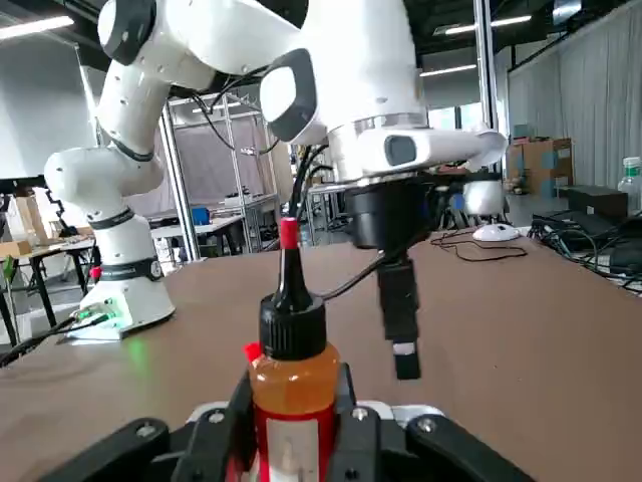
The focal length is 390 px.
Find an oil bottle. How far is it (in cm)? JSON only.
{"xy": [295, 372], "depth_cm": 11.5}
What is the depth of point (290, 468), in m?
0.118
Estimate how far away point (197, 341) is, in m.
0.746
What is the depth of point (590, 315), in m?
0.628
